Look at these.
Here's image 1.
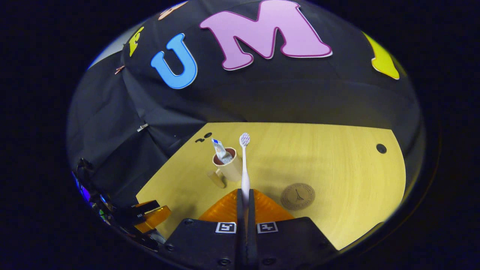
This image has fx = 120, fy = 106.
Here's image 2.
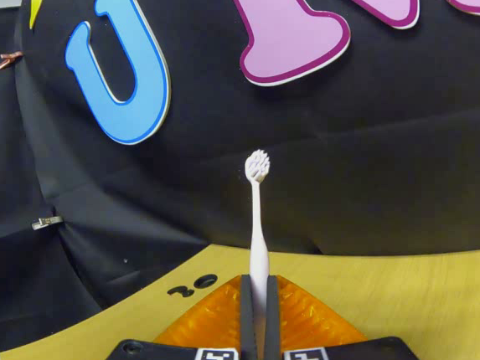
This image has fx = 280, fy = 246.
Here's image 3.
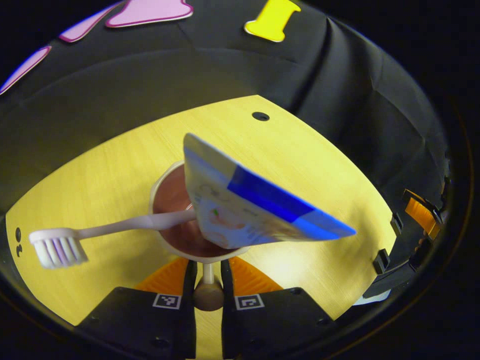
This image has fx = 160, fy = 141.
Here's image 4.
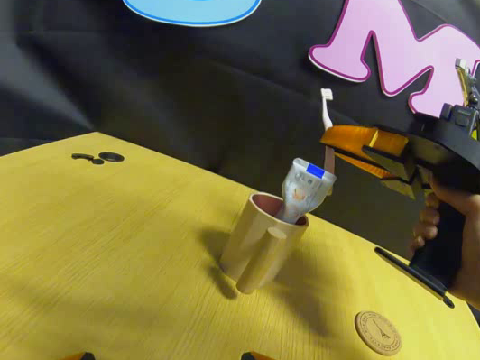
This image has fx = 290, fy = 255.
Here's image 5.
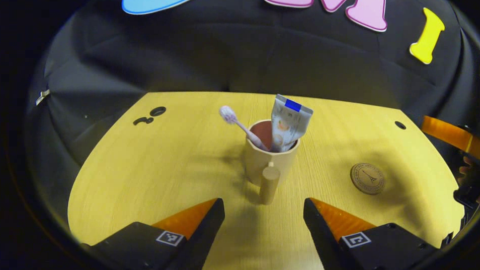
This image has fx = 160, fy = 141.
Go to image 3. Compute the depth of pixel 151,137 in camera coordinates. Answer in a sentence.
The estimated depth of pixel 151,137 from the camera is 12.7 in.
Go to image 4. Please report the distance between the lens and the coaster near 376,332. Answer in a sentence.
Relative to the camera, the coaster near 376,332 sits at a depth of 12.2 in.
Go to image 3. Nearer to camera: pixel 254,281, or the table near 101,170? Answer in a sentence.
For pixel 254,281 versus the table near 101,170, closer to the camera is pixel 254,281.
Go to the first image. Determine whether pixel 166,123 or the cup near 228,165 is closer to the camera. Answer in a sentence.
Depth-wise, of pixel 166,123 and the cup near 228,165, the nearer is the cup near 228,165.
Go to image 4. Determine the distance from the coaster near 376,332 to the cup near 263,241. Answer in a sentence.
distance from the coaster near 376,332 to the cup near 263,241 is roughly 9.4 in
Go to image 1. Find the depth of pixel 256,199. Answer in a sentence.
Seen from the camera, pixel 256,199 lies at a depth of 4.4 in.
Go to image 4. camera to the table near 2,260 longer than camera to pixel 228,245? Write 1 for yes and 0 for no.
0
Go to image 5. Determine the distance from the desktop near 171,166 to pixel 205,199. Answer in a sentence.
The distance from the desktop near 171,166 to pixel 205,199 is 4.1 in.
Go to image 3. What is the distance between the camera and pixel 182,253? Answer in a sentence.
The camera is separated from pixel 182,253 by 3.2 in.
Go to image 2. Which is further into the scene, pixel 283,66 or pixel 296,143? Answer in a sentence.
Checking pixel 283,66 against pixel 296,143, the farther from the camera turns out to be pixel 296,143.
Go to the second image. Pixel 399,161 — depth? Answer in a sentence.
The scene depth at pixel 399,161 is 9.2 in.
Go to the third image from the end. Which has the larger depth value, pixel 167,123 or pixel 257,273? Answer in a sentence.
Between pixel 257,273 and pixel 167,123, the one that lies farther from the camera is pixel 167,123.
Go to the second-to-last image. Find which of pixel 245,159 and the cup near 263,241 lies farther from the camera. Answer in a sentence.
Seen from the camera, of pixel 245,159 and the cup near 263,241 the further one is pixel 245,159.
